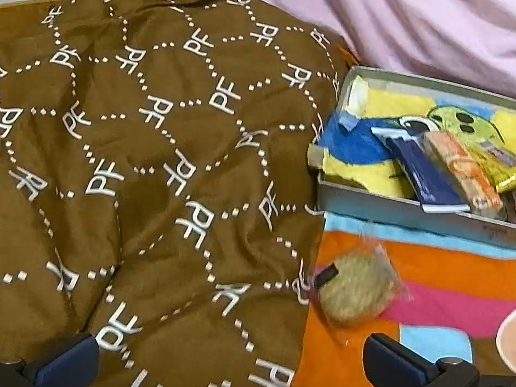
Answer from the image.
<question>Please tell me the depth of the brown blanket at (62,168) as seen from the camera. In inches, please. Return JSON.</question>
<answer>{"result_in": 11.8}</answer>
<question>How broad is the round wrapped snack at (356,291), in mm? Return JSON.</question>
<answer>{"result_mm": 64}</answer>
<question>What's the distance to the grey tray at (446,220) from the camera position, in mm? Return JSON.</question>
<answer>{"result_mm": 326}</answer>
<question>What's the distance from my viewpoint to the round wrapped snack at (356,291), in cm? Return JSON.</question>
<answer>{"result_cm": 27.5}</answer>
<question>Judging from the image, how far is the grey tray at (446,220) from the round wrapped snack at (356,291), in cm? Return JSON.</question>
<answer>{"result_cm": 12.7}</answer>
